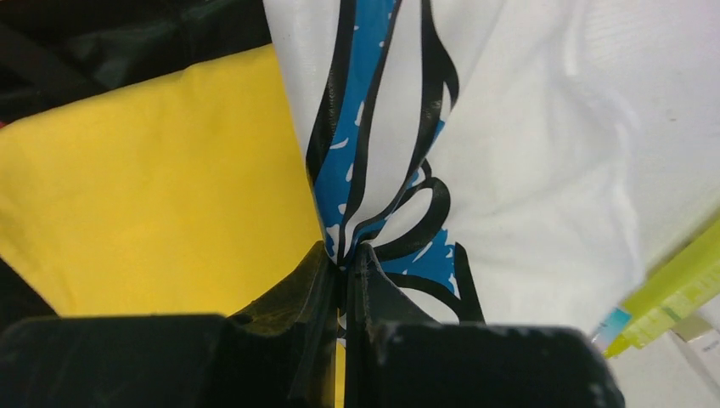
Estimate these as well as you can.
Prompt: Which of the two, the spot at pixel (521, 291) or the spot at pixel (220, 129), is further from the camera?
Response: the spot at pixel (521, 291)

Prompt: I want to know how far the spot at pixel (691, 226) is from the camera.
Response: 33.7 cm

Prompt: depth of the spot at pixel (510, 195) relative to the spot at pixel (309, 277), how much more
Response: 18.3 cm

Prompt: The spot at pixel (80, 32) and the spot at pixel (311, 380): which is further from the camera?
Response: the spot at pixel (80, 32)

